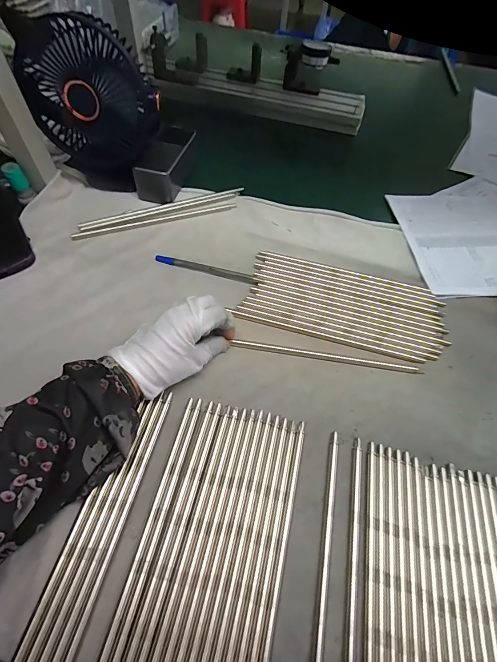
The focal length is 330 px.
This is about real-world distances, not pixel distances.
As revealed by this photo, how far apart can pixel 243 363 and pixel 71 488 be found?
0.184 m

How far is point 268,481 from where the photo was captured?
0.286 meters

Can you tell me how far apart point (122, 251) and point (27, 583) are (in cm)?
34.6

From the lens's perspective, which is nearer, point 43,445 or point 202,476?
point 43,445

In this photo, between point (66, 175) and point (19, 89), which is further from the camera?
point (66, 175)

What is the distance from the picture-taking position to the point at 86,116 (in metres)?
0.402

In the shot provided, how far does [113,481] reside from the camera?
0.914 feet

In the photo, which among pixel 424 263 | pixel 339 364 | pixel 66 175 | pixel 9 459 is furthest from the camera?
pixel 66 175

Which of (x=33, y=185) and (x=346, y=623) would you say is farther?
(x=33, y=185)

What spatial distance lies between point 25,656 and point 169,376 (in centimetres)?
20.5

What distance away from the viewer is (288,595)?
0.808 ft

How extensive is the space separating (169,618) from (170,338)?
20.6 centimetres

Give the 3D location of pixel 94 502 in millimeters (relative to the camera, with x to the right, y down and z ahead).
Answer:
(-124, 139, 270)

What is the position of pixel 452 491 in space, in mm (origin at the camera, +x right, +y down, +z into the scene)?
(175, 138, 287)

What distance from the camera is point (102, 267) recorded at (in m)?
0.417

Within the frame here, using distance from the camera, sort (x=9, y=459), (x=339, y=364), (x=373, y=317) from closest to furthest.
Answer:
(x=9, y=459), (x=339, y=364), (x=373, y=317)

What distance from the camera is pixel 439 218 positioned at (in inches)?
19.81

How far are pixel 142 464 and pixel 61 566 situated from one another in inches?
3.36

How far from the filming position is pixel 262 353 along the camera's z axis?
0.362 metres

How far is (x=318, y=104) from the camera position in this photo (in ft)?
2.109

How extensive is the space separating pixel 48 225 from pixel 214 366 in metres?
0.310

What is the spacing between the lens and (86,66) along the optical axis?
380mm

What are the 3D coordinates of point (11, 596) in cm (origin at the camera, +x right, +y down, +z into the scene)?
(-16.9, 19.0, 23.8)
